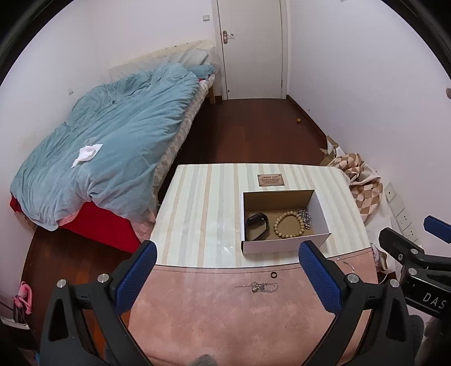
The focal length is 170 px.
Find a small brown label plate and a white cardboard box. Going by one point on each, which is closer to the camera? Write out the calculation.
Small brown label plate: at (270, 180), depth ≈ 49.8 cm
White cardboard box: at (284, 246), depth ≈ 32.5 cm
Compare the depths: 32.5 < 49.8
Answer: white cardboard box
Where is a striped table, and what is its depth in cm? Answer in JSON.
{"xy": [197, 214], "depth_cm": 43.8}
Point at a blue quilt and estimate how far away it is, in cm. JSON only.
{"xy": [106, 152], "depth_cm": 41.5}
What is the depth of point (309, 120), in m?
1.62
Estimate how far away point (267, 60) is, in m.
1.77
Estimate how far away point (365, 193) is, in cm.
68.0
